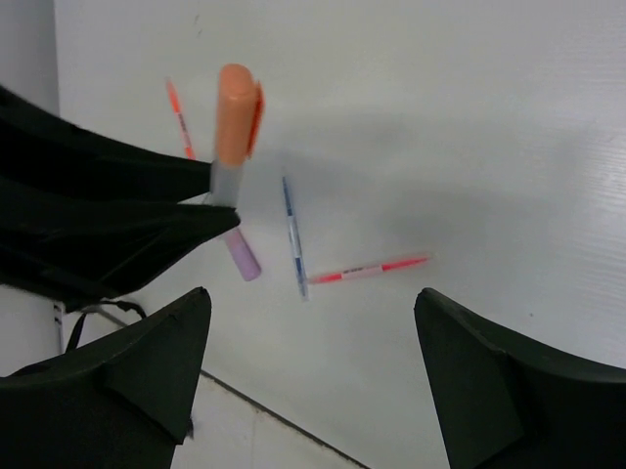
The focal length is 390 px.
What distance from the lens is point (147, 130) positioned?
55.5 cm

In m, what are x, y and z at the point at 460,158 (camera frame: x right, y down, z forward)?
(0.122, -0.070, 0.335)

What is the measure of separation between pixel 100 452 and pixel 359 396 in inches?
15.58

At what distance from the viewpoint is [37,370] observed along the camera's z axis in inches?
2.85

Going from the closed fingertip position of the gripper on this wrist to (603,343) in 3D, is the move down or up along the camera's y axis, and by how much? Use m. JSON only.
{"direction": "down", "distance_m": 0.061}

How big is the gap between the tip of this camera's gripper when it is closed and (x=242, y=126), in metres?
0.08

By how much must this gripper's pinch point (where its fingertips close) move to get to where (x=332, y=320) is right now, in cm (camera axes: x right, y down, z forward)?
(1.6, 7.1, 28.7)

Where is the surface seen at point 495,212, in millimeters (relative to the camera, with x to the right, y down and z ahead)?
(149, -23, 327)

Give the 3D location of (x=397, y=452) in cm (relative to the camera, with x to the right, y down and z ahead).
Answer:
(8.5, 23.4, 41.8)

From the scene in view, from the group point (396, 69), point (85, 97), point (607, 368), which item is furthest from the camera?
point (85, 97)

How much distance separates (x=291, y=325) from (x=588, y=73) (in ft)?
1.23

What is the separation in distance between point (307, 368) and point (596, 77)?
39.8 cm

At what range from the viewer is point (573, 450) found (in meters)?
0.06

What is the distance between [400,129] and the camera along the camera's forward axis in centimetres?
35.8

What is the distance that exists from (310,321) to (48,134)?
0.33m

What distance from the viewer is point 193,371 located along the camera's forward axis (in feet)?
0.41

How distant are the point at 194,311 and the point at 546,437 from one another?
0.10 metres

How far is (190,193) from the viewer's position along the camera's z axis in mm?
238

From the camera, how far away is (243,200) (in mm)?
477

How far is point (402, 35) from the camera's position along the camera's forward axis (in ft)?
1.13

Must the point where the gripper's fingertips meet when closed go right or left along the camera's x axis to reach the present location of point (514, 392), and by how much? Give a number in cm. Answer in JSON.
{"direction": "right", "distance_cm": 4.2}

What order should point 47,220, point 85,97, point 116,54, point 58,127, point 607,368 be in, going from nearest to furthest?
1. point 607,368
2. point 47,220
3. point 58,127
4. point 116,54
5. point 85,97

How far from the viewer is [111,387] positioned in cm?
7.5

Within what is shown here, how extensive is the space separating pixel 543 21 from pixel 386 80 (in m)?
0.13

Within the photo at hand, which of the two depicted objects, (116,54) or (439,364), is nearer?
(439,364)

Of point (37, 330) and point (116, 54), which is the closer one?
point (116, 54)

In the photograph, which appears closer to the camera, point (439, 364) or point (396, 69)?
point (439, 364)
